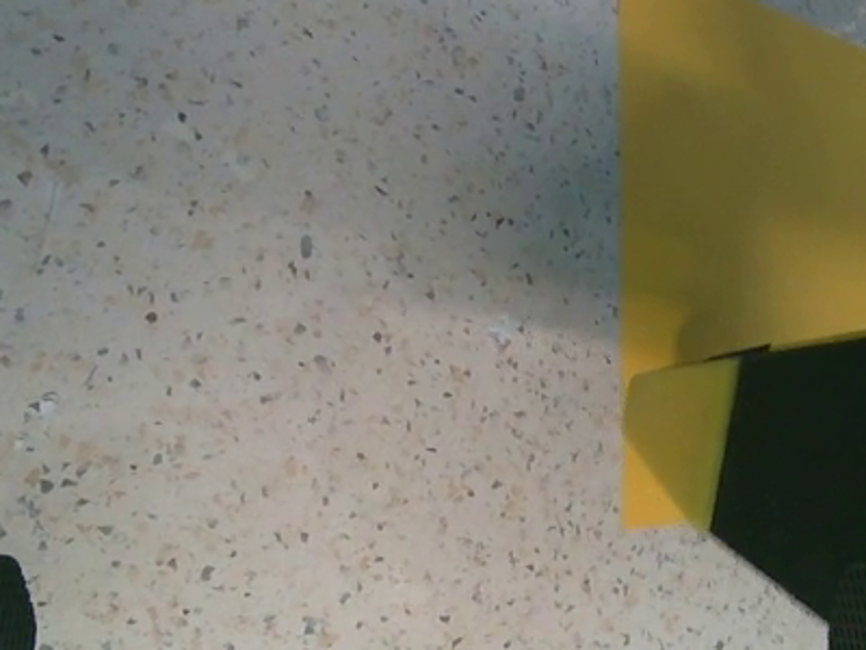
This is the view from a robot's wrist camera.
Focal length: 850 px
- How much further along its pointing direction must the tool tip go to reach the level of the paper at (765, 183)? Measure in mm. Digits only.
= 233
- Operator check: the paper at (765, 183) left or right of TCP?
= right
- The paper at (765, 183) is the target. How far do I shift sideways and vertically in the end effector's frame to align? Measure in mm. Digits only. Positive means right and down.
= [125, 35]
